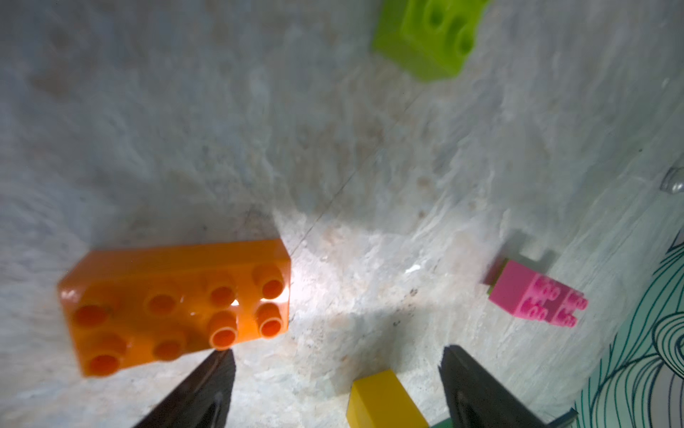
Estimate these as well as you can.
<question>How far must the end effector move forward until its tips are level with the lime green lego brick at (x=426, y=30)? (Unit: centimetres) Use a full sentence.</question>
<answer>Along the gripper's pointing direction, the lime green lego brick at (x=426, y=30) lies ahead of the fingertips by 4.0 cm.</answer>
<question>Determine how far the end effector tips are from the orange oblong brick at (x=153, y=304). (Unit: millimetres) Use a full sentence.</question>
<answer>The orange oblong brick at (x=153, y=304) is located 66 mm from the end effector's fingertips.</answer>
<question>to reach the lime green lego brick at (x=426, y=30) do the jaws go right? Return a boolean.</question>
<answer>true</answer>
